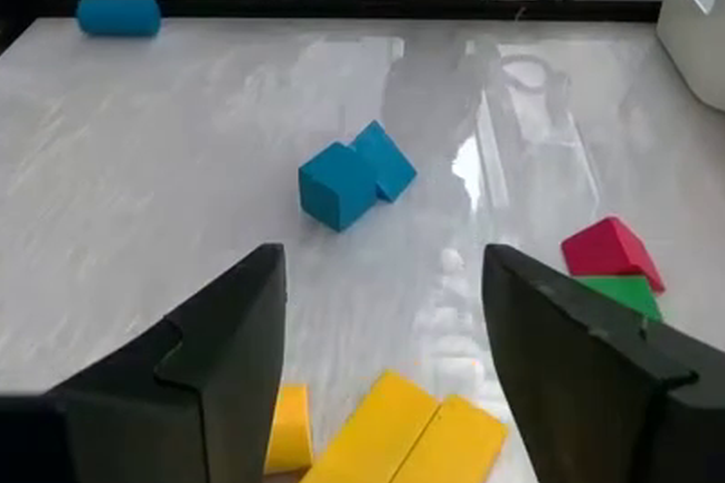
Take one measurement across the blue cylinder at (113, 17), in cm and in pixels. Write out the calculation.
Actual size ≈ 6.9 cm
Endpoints: (76, 17), (160, 17)
Size in the image = 160 − 76 = 84 px
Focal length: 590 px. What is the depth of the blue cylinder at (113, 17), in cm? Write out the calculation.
Distance = focal length × actual size / size in the image = 590 × 6.9 / 84 = 48.5 cm
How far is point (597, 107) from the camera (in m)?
0.385
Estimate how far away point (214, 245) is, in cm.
31.1
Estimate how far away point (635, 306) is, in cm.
25.0
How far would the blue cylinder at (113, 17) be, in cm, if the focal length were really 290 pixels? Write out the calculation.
Distance = focal length × actual size / size in the image = 290 × 6.9 / 84 = 23.8 cm
